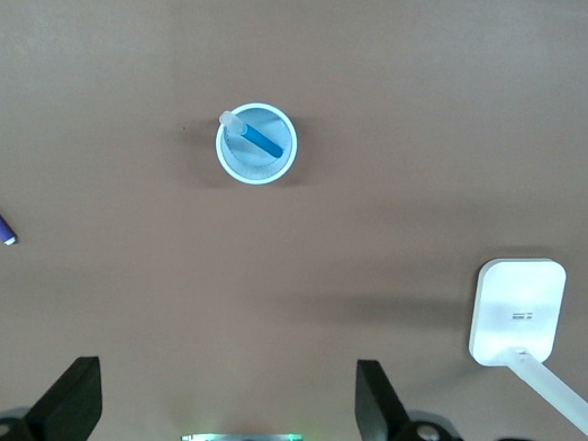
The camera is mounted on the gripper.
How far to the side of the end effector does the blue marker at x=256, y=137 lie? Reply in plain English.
It comes to 9 millimetres right.
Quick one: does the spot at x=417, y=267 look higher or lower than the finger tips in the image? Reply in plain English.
The spot at x=417, y=267 is higher in the image.
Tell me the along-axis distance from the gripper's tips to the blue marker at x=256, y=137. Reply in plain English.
366 millimetres from the fingertips.
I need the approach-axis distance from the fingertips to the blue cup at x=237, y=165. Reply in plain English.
393 millimetres more.
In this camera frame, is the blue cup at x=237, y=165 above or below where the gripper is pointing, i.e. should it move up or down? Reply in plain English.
Up, in the image.
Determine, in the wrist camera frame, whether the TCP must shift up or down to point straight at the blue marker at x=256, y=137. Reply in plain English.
The answer is up.
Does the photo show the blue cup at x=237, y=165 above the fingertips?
Yes.
